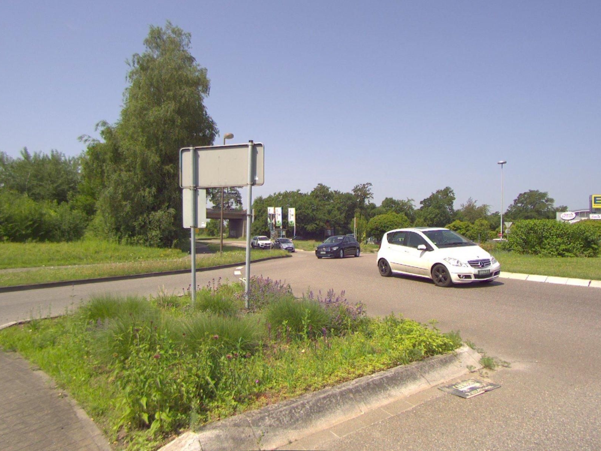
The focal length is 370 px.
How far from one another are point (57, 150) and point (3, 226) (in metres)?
50.2

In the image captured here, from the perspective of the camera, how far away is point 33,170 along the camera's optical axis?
199ft

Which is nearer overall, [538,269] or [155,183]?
[538,269]

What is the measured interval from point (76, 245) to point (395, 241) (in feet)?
67.6

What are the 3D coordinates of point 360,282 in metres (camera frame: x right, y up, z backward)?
(1.71, -1.57, -10.68)

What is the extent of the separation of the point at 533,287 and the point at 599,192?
6324cm

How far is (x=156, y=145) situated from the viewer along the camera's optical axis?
99.6ft

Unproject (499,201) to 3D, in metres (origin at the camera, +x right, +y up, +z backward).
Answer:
(38.16, 4.44, -72.65)

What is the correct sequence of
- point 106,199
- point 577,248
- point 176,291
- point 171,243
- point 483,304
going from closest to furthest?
point 483,304 → point 176,291 → point 577,248 → point 106,199 → point 171,243

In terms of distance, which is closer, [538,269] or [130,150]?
[538,269]

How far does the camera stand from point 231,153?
6.96 metres

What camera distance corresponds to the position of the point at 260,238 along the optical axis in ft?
154

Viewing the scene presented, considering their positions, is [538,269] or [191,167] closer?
[191,167]

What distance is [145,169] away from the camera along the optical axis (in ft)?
97.0

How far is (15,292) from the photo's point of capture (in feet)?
29.0

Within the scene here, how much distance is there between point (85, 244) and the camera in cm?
2302

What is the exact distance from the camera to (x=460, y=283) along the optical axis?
9939 millimetres

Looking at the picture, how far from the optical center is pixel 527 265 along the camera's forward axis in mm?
12584

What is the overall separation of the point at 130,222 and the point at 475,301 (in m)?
27.9

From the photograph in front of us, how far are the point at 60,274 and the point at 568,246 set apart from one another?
68.1ft

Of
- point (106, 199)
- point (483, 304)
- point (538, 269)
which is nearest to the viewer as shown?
point (483, 304)

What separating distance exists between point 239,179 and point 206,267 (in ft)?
33.0

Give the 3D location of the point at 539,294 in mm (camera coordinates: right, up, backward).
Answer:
(5201, -1458, -8268)
